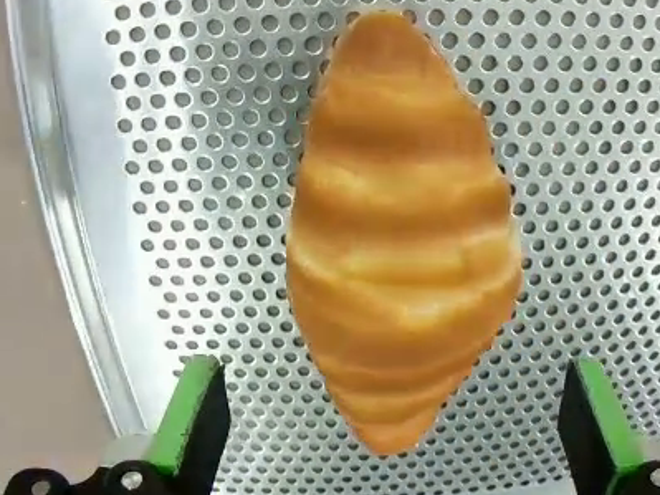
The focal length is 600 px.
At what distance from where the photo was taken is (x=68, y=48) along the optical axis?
0.552 feet

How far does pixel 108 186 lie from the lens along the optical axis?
190 millimetres

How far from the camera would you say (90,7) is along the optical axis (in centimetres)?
16.3

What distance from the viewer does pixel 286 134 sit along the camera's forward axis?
18.3 centimetres

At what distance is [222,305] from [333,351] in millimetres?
58

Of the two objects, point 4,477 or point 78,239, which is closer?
point 78,239

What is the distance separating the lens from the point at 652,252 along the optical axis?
7.91 inches

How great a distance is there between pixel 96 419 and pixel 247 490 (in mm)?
74

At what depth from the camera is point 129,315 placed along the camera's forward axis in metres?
0.214

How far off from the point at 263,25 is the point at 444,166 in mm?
68

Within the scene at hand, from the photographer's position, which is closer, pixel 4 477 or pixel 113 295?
pixel 113 295

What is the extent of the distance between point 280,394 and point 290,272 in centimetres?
7.9

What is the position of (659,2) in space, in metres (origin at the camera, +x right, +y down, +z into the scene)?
(0.102, -0.076, 0.157)

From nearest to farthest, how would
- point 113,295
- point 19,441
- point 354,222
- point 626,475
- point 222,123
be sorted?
point 626,475
point 354,222
point 222,123
point 113,295
point 19,441

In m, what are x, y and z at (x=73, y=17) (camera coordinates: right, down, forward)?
(-0.080, -0.068, 0.164)

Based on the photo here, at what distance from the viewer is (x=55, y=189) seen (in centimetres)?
18.7

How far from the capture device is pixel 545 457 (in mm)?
249

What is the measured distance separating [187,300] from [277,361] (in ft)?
0.133

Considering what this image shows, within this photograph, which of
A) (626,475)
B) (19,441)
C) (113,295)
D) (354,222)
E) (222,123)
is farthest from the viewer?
(19,441)

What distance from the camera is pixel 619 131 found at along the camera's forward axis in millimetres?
179

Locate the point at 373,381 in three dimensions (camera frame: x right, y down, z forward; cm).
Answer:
(1.2, 3.9, 17.2)

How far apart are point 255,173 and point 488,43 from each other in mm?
82

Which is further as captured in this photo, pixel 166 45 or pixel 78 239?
pixel 78 239
